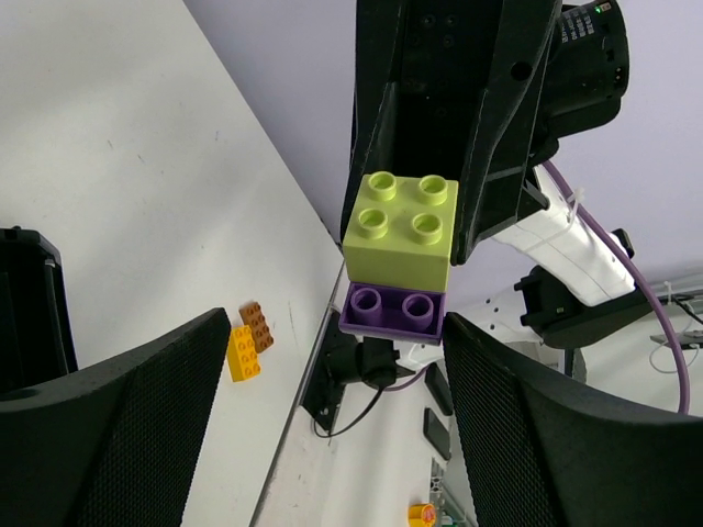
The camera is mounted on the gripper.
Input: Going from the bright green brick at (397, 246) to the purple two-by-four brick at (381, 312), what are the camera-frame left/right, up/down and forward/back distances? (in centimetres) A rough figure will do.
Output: 0 to the left / 2 down / 2 forward
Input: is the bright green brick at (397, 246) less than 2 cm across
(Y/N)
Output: N.
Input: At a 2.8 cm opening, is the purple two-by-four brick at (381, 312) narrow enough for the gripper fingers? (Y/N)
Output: Y.
